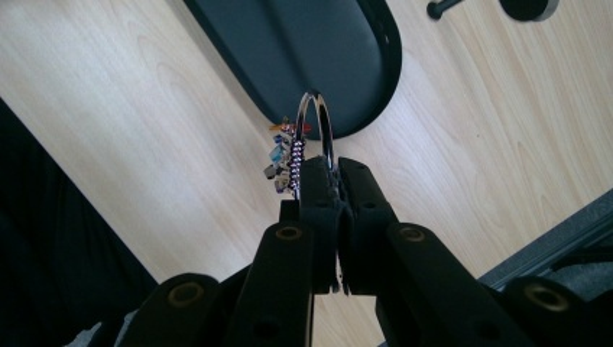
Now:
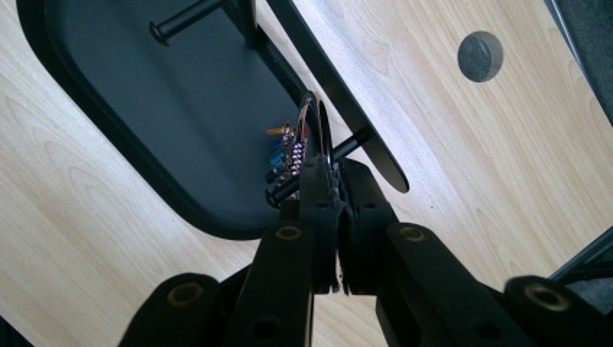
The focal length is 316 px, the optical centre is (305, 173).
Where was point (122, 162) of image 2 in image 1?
[205, 62]
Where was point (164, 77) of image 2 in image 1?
out of view
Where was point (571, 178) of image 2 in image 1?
[606, 122]
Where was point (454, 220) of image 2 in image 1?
[496, 150]
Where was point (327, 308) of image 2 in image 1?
hidden
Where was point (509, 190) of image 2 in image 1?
[548, 127]
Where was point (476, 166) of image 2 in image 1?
[521, 102]
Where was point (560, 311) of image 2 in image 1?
on the gripper
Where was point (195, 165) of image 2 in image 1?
[272, 71]
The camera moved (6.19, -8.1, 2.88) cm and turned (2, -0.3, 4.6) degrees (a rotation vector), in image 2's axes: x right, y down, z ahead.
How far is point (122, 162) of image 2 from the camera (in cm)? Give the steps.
Match in image 1: (205, 62)
Lens distortion: small
Without the rotation = (205, 62) rotated by (-2, 0.3, -4.6) degrees = (200, 83)
Disparity in y = 83 − 162 = -79 px
Pixels from centre = 83 − 173 = -90 px
Depth = (focal length × move down − pixels from centre × move ahead) ÷ disparity = (316 × (-8.1) − (-90) × 2.88) ÷ (-79) = (-2559.6 − (-259.2)) ÷ (-79) = -2300.4 ÷ (-79) = 29.1 cm
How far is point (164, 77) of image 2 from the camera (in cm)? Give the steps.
Match in image 1: out of view, so can't triangulate
Estimated depth ≈ 27.7 cm
